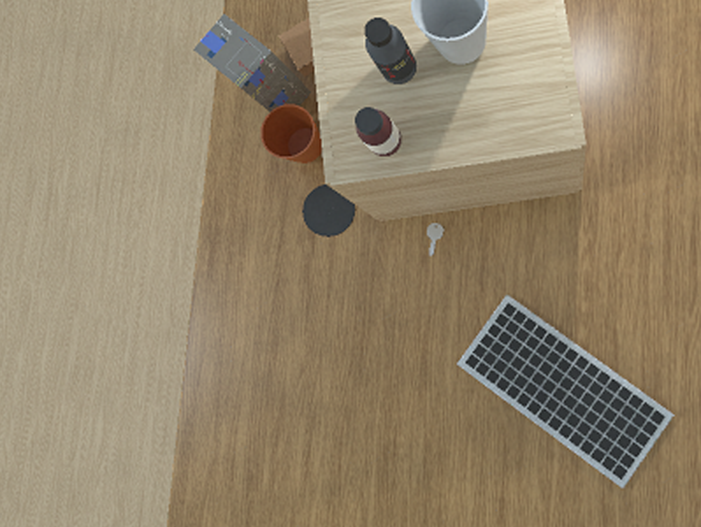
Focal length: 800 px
<question>I want to know how far the bottle located at 378,132 is from the camera. Answer in cm. Reply in plain English.</question>
<answer>Approximately 92.8 cm.</answer>
<question>Determine whether the cup located at 452,13 or the keyboard located at 566,390 is closer to the camera. Reply in plain English.</question>
<answer>The cup is closer.</answer>
<question>The point at 366,13 closer than the point at 267,478?</question>
<answer>Yes.</answer>
<question>depth of the point at 452,181
Answer in cm. Reply in plain English.</question>
<answer>The depth is 105.3 cm.</answer>
<question>Depth-wise, the point at 578,130 or the point at 571,373: which comes first? Reply in plain English.</question>
<answer>The point at 578,130 is closest.</answer>
<question>The point at 503,173 vs the point at 213,425, which is nearer the lens? Reply in plain English.</question>
<answer>The point at 503,173 sits closer.</answer>
<question>Using depth, how far is the point at 213,425 from the bottle located at 378,132 in cm? Reply in plain English.</question>
<answer>Around 60.6 cm, point to point.</answer>
<question>Distance of the cup located at 452,13 relative to the keyboard located at 566,390 in cm? Reply in plain English.</question>
<answer>Looks like 56.6 cm.</answer>
